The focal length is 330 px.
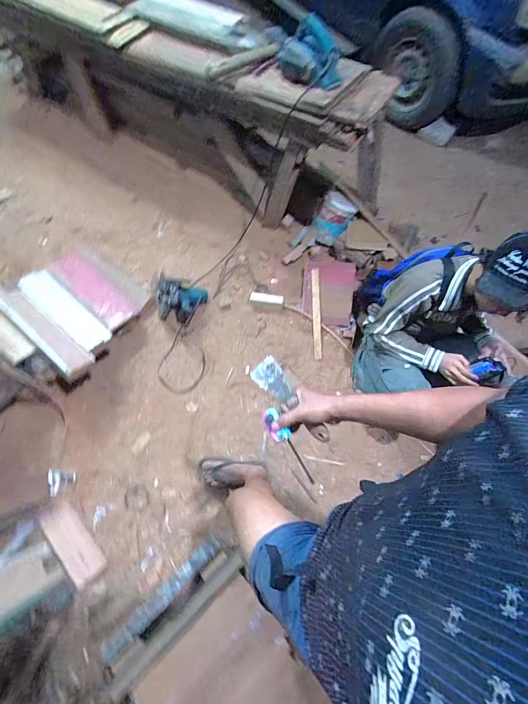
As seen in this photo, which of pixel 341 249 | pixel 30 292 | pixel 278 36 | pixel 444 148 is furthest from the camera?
pixel 444 148

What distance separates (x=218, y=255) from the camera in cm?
175.1

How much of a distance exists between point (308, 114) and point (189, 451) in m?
1.274

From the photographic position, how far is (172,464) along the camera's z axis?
1.313 m

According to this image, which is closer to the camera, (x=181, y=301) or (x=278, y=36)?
(x=278, y=36)

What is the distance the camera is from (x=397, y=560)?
245 millimetres

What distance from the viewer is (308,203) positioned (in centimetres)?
162.3

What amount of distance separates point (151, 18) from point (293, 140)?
0.717 metres

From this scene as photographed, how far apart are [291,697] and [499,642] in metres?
1.259

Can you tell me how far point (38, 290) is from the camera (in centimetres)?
121.7

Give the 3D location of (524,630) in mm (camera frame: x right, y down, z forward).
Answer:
(119, 127, 151)

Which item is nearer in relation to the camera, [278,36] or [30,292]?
[278,36]

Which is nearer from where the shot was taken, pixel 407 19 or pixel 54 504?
pixel 54 504

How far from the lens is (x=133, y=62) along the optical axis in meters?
1.191

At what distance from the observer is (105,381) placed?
1354 mm

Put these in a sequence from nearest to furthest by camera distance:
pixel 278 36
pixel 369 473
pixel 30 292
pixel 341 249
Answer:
pixel 278 36
pixel 30 292
pixel 369 473
pixel 341 249

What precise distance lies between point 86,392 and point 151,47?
1.240 m

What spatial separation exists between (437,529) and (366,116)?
1.309 m

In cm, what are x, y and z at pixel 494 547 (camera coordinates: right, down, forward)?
(13.3, 11.3, 19.1)

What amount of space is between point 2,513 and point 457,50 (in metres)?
3.143

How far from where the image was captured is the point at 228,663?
1081 millimetres

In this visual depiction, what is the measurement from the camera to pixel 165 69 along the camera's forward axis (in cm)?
116.6

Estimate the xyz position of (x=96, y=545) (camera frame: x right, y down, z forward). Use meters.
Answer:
(-0.602, 0.695, 1.190)
